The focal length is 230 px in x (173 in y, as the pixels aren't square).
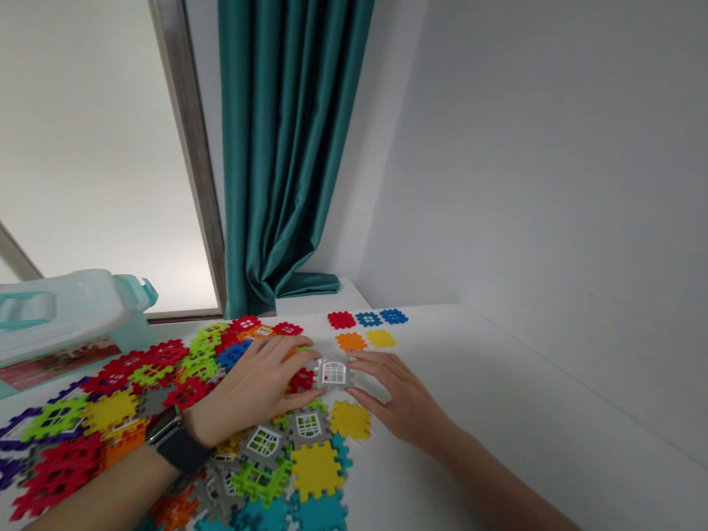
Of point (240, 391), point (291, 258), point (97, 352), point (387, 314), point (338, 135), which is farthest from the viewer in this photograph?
point (291, 258)

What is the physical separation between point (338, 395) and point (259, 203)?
733 mm

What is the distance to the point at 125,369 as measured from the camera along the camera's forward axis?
1.062ft

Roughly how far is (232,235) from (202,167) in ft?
1.076

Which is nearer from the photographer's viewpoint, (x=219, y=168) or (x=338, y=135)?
(x=338, y=135)

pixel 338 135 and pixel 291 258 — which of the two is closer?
pixel 338 135

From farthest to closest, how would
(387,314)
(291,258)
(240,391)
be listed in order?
(291,258) → (387,314) → (240,391)

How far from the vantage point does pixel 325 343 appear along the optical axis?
452 millimetres

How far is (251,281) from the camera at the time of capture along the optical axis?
1.010 meters

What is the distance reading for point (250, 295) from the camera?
110.9 cm

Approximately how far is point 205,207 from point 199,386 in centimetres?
82.6

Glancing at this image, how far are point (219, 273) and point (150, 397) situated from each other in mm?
857

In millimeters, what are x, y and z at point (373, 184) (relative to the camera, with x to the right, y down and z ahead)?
(83, -471, 1053)

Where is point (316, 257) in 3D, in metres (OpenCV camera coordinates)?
(-0.187, -0.050, 1.161)

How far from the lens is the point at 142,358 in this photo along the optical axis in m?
0.348

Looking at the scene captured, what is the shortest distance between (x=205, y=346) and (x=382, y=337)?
342 millimetres

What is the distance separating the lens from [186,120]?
65.0 cm

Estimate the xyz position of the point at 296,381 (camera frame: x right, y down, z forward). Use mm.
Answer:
(-91, 244, 362)

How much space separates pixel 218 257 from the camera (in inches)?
38.66

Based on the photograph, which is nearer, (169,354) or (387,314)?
(169,354)

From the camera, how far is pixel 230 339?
1.335ft

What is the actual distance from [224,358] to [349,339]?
237mm

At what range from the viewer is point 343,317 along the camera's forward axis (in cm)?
52.7
